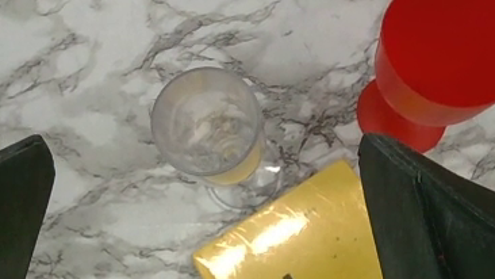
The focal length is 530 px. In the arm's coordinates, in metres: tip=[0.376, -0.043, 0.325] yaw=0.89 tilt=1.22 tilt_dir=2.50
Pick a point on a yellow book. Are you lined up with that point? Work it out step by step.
Yellow book: at (294, 275)
Going straight down, the gripper lands at: (260, 225)
Gap right in the image ~ 0.025 m
Gap up in the image ~ -0.039 m
Image right, in the arm's axes = (cos(yaw), sin(yaw)) = (cos(0.89), sin(0.89)) = (0.629, 0.777)
Image up, in the arm's axes = (-sin(yaw), cos(yaw)) = (-0.777, 0.629)
Move = gap right * image right + gap up * image up = 0.025 * (0.629, 0.777) + (-0.039) * (-0.777, 0.629) = (0.046, -0.005) m
New position = tip + move = (0.376, -0.043) + (0.046, -0.005) = (0.422, -0.048) m
Distance to move = sqrt(0.046**2 + (-0.005)**2) = 0.046 m
Lined up (within 0.02 m)? 0.046 >= 0.02, so no
